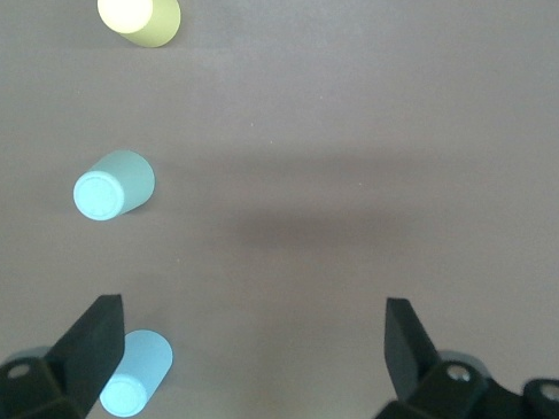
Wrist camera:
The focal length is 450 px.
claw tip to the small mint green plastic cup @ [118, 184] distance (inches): 14.2
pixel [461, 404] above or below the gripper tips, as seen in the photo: below
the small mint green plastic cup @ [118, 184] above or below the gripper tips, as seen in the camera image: above
